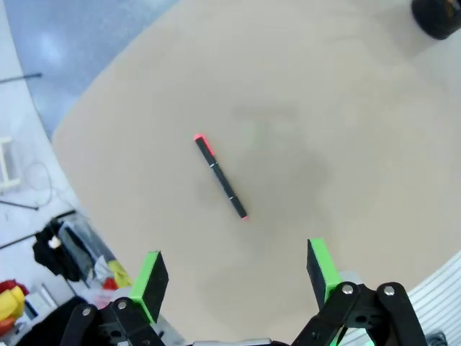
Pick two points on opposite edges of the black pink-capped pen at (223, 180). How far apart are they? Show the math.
True size: about 13.7 cm
Edge pixels: (197, 134), (245, 218)
Size in pixels = sqrt((245 - 197)^2 + (218 - 134)^2) = 97 px
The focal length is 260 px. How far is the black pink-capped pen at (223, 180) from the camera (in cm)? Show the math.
Distance from the camera = focal length * true size / size in pixels = 260 * 13.7 / 97 = 36.7 cm
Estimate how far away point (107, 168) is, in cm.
40.7
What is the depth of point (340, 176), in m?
0.337
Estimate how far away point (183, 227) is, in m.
0.393
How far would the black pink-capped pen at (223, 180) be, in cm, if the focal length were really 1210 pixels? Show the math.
Distance from the camera = focal length * true size / size in pixels = 1210 * 13.7 / 97 = 170.9 cm
